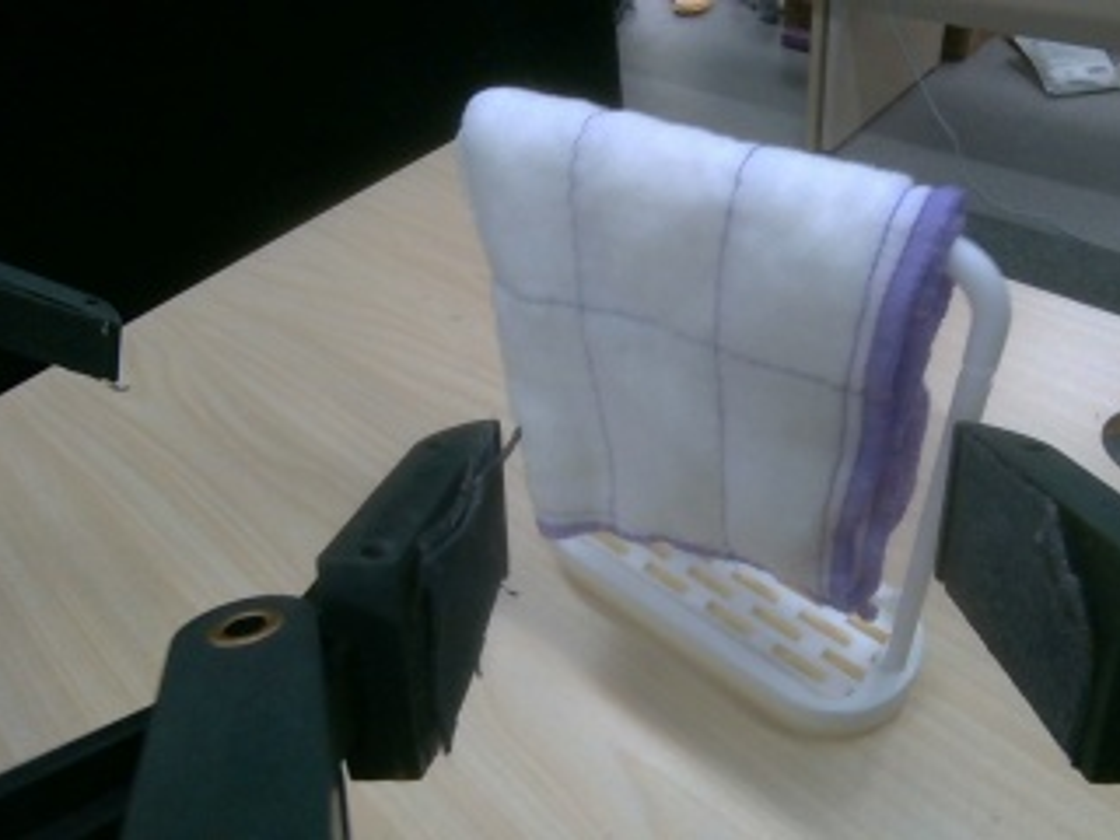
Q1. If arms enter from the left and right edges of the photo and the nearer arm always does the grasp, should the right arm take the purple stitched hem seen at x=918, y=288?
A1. Yes

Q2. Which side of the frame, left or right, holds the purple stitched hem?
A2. Right

